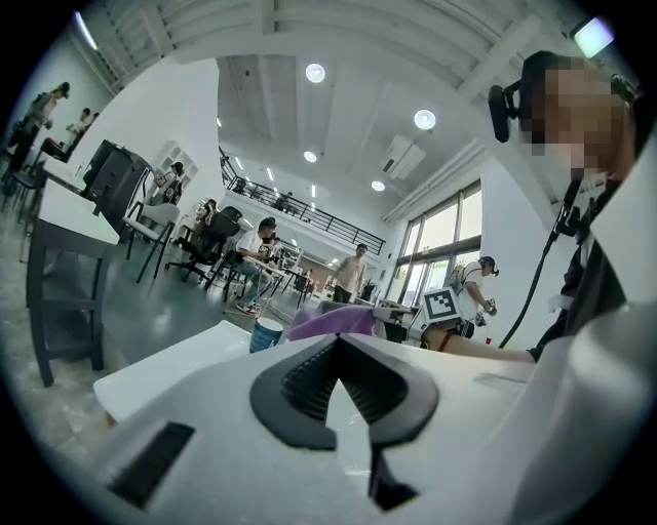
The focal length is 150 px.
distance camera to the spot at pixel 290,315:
2.61 meters
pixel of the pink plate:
No pink plate in view
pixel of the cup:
268,335
